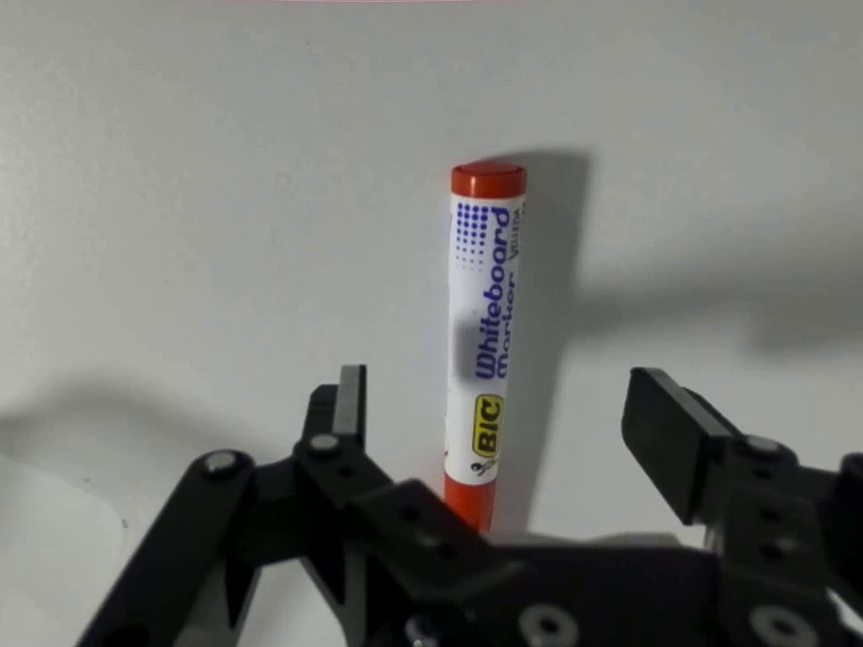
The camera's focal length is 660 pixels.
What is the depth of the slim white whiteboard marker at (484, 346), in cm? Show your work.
Actual size ≈ 1.9 cm
Opposite edges: (449, 345), (511, 348)
Apparent size = √((511 - 449)² + (348 - 345)²) = 62 px
Depth = focal length · actual size / apparent size = 660 · 1.9 / 62 = 20.2 cm
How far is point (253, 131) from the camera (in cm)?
18.7
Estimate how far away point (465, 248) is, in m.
0.182
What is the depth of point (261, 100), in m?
0.184
